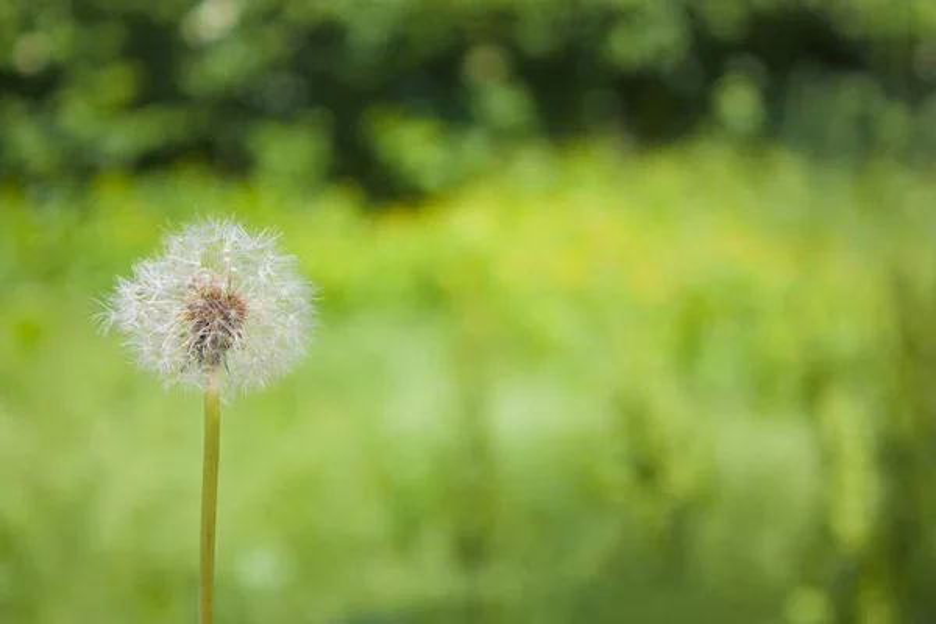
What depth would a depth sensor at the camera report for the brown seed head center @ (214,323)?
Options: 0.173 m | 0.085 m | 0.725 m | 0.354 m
0.354 m
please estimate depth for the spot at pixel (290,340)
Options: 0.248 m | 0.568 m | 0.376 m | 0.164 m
0.376 m
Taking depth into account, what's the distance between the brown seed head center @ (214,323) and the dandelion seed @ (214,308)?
0.004 m
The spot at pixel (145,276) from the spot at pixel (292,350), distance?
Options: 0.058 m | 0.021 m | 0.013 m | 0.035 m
0.035 m
